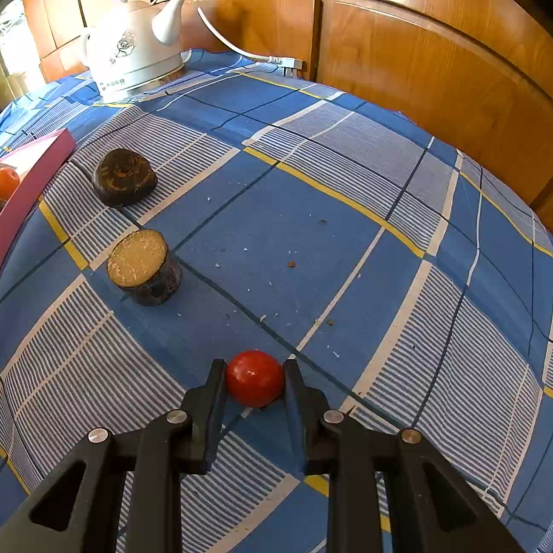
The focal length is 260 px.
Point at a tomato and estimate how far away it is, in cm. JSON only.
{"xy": [255, 378], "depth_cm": 10.6}
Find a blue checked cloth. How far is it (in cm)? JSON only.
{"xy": [344, 255], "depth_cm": 15.3}
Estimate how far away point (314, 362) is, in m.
0.128
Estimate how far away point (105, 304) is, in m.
0.141
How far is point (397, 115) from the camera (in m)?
0.236
